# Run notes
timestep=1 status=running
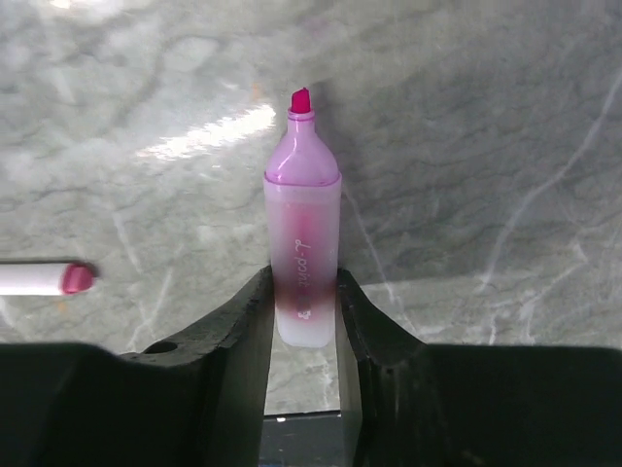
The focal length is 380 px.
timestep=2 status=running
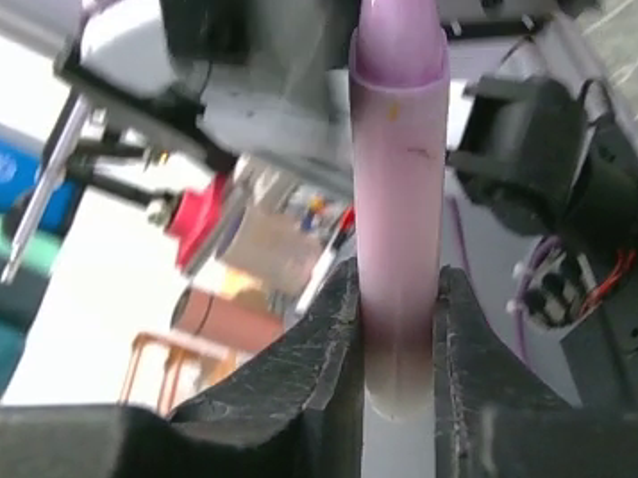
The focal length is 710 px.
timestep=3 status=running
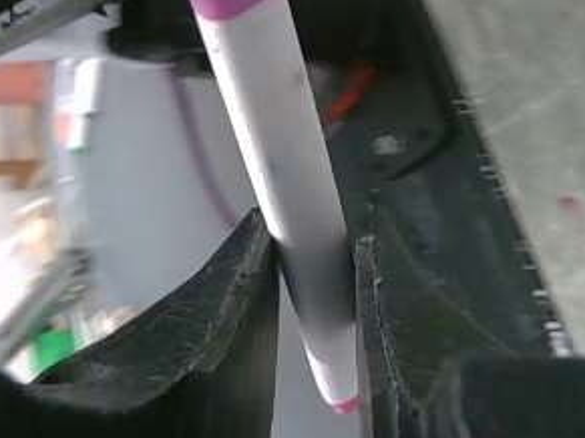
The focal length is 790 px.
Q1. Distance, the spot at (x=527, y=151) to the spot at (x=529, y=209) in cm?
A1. approx. 2.8cm

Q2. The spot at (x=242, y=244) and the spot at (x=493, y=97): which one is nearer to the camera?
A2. the spot at (x=242, y=244)

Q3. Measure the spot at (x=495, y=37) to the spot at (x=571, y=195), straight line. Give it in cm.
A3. approx. 8.7cm

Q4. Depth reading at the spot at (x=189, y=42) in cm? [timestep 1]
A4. approx. 10.4cm

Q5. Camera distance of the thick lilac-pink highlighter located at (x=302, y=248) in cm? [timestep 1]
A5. approx. 12.4cm

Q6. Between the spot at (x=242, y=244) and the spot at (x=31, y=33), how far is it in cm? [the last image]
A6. approx. 4.5cm

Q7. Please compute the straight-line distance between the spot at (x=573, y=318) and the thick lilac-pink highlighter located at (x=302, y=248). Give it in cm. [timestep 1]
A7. approx. 11.5cm

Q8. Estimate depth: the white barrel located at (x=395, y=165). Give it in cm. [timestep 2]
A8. approx. 10.1cm

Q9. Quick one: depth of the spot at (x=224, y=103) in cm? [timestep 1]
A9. approx. 11.3cm

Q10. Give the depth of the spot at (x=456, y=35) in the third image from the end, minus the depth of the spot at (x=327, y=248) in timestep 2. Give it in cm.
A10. -81.9cm

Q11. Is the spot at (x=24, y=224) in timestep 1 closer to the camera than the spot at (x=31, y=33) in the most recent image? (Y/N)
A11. N

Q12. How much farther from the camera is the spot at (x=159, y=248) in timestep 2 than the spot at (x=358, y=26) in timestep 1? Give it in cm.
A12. 274.8cm

